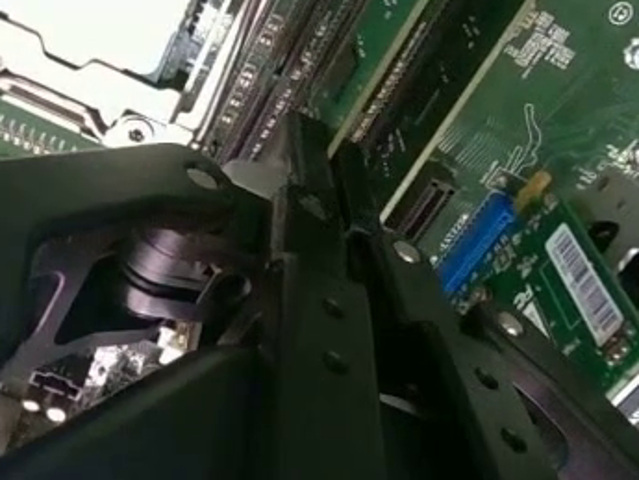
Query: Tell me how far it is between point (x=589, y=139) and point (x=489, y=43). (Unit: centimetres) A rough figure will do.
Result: 6 cm.
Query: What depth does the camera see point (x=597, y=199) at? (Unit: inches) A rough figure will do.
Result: 6 in.
